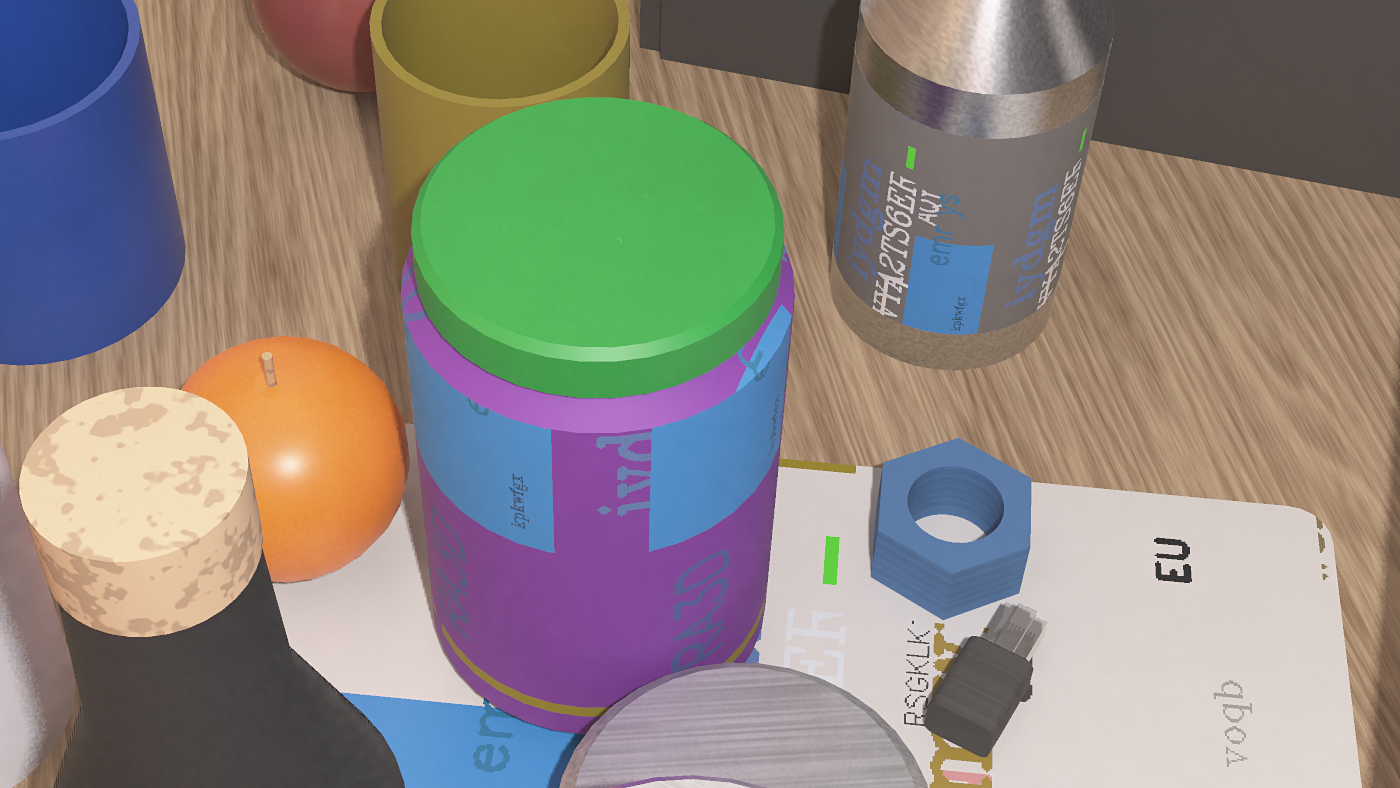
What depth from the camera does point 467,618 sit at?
1.697ft

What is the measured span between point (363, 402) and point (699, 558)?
10.2 cm

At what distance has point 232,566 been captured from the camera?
298 millimetres

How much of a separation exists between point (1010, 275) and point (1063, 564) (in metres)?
0.079

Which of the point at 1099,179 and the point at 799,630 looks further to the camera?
the point at 1099,179

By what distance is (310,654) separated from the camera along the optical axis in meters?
0.552

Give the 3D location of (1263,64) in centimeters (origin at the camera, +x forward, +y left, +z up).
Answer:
(64.9, -16.5, 9.7)

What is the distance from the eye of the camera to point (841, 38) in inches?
26.77

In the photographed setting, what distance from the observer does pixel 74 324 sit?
60.5cm

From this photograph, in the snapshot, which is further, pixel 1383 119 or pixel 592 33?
pixel 1383 119

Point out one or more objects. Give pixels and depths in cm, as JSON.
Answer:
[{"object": "plug", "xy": [987, 681], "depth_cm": 53.8}, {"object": "nut", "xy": [963, 495], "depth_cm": 58.0}]

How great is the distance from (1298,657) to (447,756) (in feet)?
0.708

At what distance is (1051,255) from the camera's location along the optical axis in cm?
60.2

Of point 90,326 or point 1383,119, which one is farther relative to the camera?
point 1383,119

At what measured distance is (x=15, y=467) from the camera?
588 mm

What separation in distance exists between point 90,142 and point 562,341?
192mm

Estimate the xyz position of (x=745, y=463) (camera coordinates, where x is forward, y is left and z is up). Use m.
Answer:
(0.478, -0.010, -0.015)

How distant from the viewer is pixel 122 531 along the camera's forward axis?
28.8 centimetres
